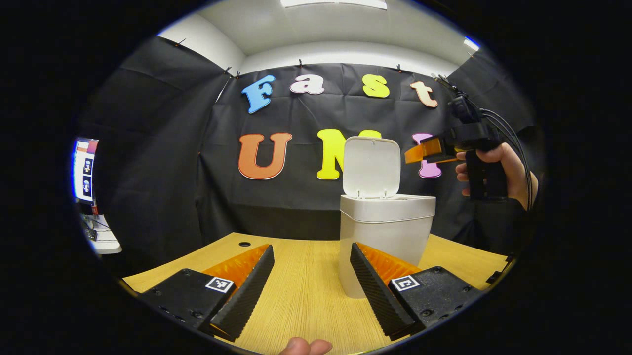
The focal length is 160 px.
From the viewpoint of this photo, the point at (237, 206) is 0.739 metres away.
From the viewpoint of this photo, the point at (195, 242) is 0.621 metres away.
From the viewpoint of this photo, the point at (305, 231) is 0.717 metres away.
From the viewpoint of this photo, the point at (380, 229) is 0.235 metres away.
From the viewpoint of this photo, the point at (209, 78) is 0.652 metres away.
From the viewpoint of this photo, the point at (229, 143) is 0.774 metres away.
